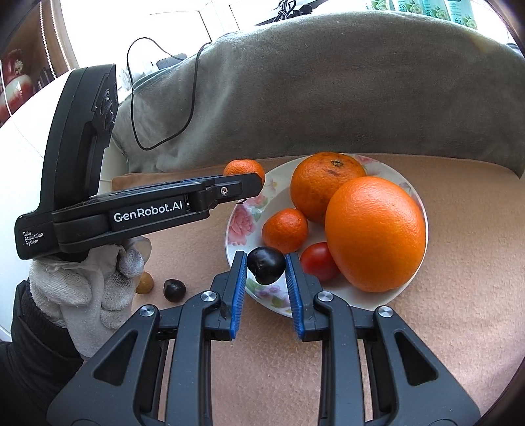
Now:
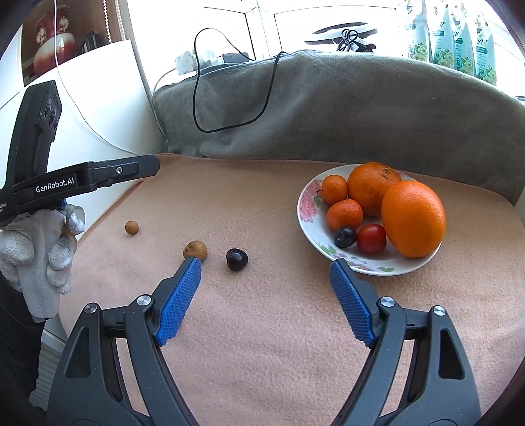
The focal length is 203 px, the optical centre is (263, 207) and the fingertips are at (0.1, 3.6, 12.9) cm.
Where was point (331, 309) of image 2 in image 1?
[267, 352]
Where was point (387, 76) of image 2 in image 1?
[326, 37]
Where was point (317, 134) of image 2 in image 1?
[256, 128]
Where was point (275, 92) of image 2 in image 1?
[204, 91]
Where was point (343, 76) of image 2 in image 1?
[269, 51]
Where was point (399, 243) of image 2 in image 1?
[348, 274]
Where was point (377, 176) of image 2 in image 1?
[322, 174]
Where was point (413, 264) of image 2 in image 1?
[374, 300]
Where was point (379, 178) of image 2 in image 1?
[325, 175]
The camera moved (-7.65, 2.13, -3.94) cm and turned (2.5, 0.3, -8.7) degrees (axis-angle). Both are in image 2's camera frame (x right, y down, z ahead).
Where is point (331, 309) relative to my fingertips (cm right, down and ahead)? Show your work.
Match in image 1: (267, 352)
Lens distortion: too large to triangulate
Depth ~ 15.8 cm
Right of the camera ~ 6.1 cm
Down from the camera ~ 9.3 cm
Offset = (right, down, depth) - fingertips = (6.1, 9.3, 15.8) - (0.1, 3.6, 12.9) = (6.0, 5.7, 2.9) cm
If I closed now, would that point be between the fingertips? no
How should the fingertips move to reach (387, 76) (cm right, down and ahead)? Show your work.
Match in image 1: (326, 37)
Lens distortion: too large to triangulate
Depth ~ 18.3 cm
Right of the camera ~ 15.9 cm
Down from the camera ~ -16.8 cm
Offset = (right, down, depth) - fingertips = (15.9, -16.8, 18.3) - (0.1, 3.6, 12.9) = (15.8, -20.4, 5.4) cm
If I closed now, would that point be between the fingertips? no
